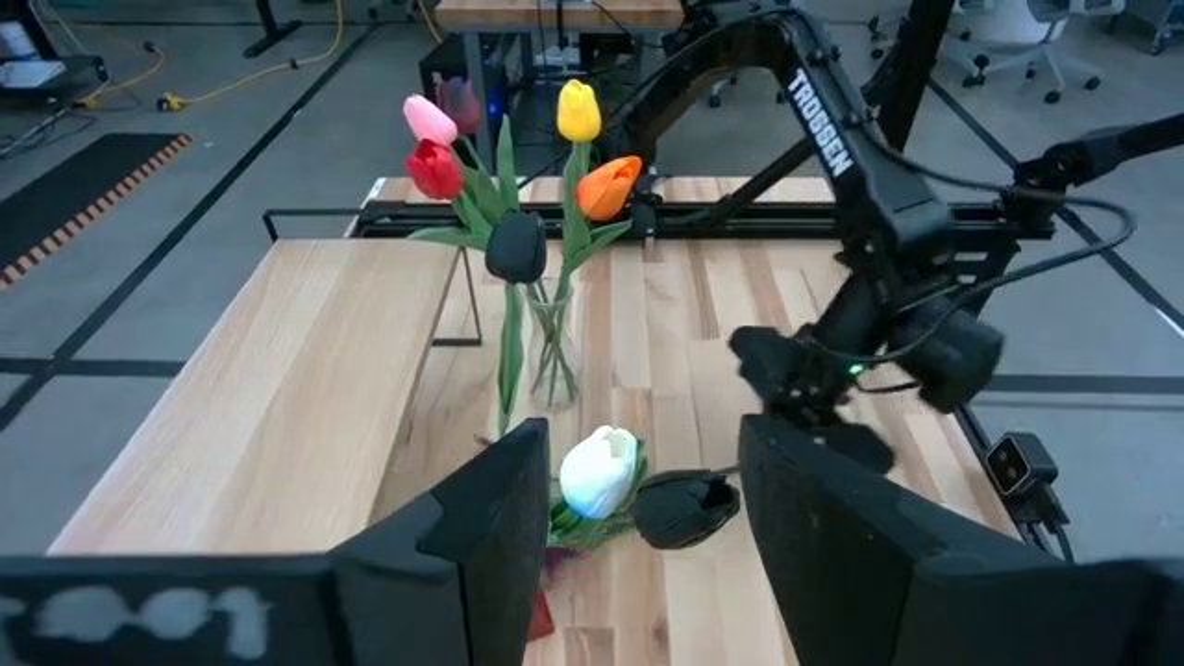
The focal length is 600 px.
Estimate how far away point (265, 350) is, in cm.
50.9
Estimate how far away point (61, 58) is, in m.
3.420
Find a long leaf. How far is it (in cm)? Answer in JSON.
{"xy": [507, 176], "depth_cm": 54.1}
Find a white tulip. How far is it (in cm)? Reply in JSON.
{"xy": [598, 468], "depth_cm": 27.0}
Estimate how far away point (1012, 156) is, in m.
2.968
